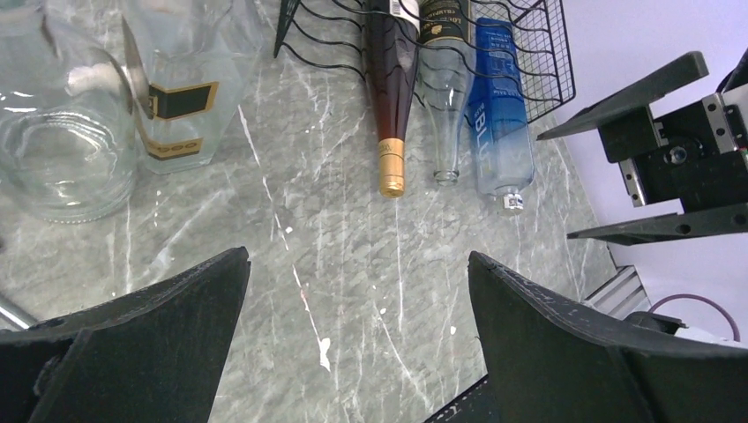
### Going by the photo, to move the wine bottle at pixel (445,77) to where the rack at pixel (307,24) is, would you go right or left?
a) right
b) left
b

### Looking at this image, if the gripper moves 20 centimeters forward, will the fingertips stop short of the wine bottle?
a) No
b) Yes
b

